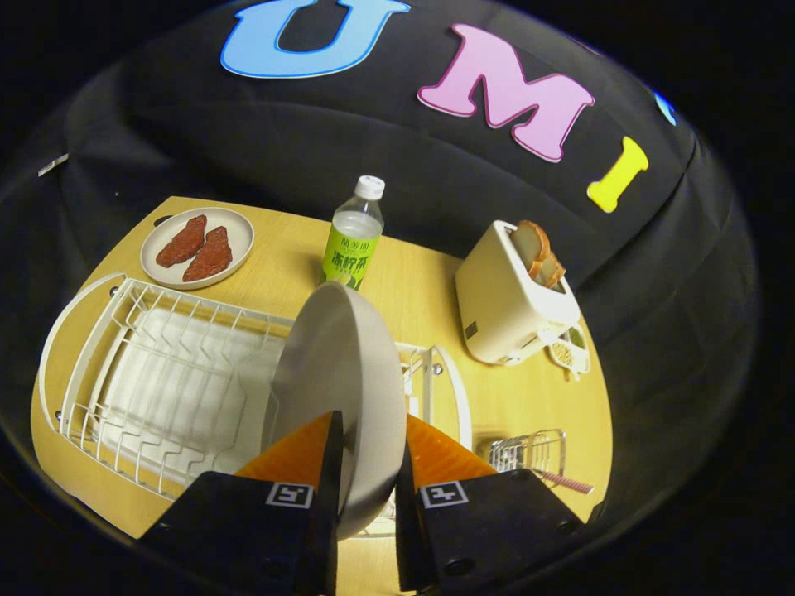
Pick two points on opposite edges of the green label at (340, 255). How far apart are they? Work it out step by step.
Physical size ≈ 5.7 cm
Edges: (324, 252), (369, 263)
Size in the image = √((369 - 324)² + (263 - 252)²) = 46 px
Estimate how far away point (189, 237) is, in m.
0.376
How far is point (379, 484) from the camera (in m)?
0.078
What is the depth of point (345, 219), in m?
0.292
